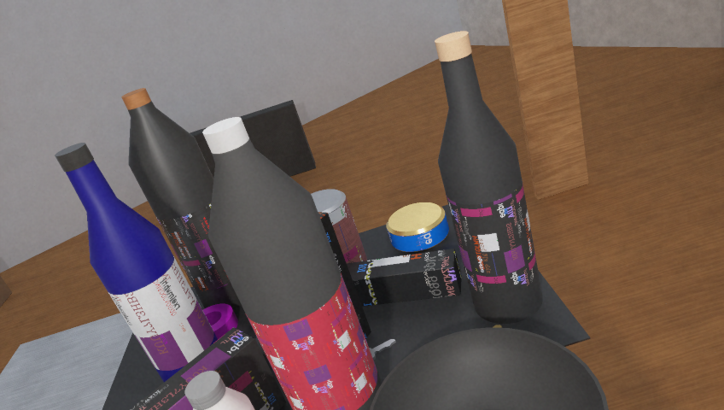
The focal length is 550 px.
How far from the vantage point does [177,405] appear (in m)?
0.492

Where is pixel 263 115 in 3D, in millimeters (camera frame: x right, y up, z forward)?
(-517, 468, 2897)

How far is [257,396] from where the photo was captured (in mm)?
554

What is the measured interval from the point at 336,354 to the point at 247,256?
0.122 meters

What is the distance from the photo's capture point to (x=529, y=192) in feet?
7.140

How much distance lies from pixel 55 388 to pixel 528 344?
2.006 ft

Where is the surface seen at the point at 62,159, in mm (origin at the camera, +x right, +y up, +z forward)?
(-287, 44, 529)

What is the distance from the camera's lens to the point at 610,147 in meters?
2.307

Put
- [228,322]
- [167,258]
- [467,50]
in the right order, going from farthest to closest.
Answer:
[228,322]
[167,258]
[467,50]

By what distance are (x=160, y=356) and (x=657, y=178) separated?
192.3 cm

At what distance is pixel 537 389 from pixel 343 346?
7.04 inches

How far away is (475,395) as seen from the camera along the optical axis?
0.515m

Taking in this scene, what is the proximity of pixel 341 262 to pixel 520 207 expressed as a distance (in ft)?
0.636

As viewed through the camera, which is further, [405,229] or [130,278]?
[405,229]

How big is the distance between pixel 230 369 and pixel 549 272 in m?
1.395

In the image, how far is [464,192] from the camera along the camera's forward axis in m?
0.525

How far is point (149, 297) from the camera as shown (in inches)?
22.85

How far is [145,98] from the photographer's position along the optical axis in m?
0.668

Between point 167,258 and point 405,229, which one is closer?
point 167,258

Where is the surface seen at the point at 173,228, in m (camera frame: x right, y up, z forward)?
(-0.242, -0.030, 0.709)

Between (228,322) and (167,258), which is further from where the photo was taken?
(228,322)

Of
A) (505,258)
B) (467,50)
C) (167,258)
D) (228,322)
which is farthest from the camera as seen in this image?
(228,322)

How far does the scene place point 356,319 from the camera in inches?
19.39
